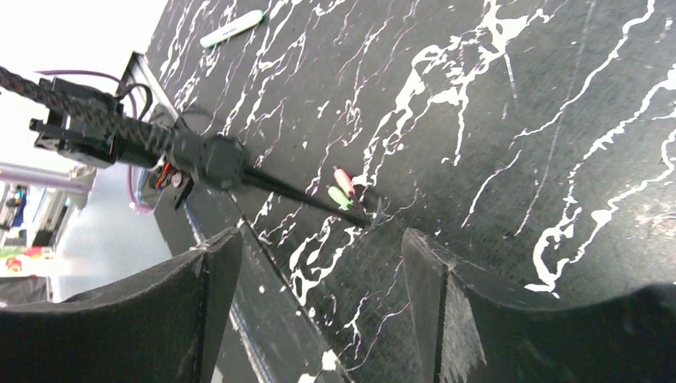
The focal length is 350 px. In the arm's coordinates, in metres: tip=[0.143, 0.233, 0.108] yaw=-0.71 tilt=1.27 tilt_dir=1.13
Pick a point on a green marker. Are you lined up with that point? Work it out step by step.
Green marker: at (336, 195)
Spot straight below the gripper: (423, 255)
Error right in the picture ~ -0.061 m
Error up in the picture ~ 0.050 m
Picture right, in the arm's axes = (cos(yaw), sin(yaw)) = (cos(-0.71), sin(-0.71)) = (0.758, -0.652)
Picture up, in the arm's axes = (-sin(yaw), cos(yaw)) = (0.652, 0.758)
Move = error right * picture right + error up * picture up = -0.061 * (0.758, -0.652) + 0.050 * (0.652, 0.758) = (-0.014, 0.078) m
Goal = tip + move = (0.143, 0.233) + (-0.014, 0.078) = (0.129, 0.311) m
Length of the move = sqrt((-0.014)**2 + 0.078**2) = 0.079 m
Lined up (within 0.02 m)? 0.079 >= 0.02, so no
